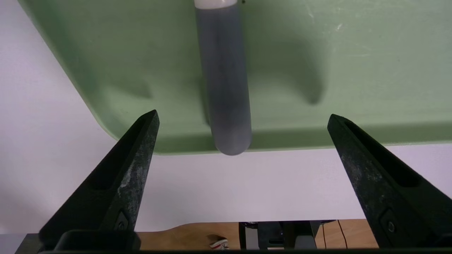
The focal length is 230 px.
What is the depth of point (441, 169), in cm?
18.0
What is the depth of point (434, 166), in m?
0.178
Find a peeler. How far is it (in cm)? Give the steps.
Pixel: (224, 81)
Opposite edges: (204, 78), (247, 74)
Size in pixels = √((247 − 204)² + (78 − 74)²) = 43 px
Physical size ≈ 2.1 cm
Distance = focal length × physical size ÷ size in pixels = 230 × 2.1 ÷ 43 = 11.2 cm
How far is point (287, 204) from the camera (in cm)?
22.3
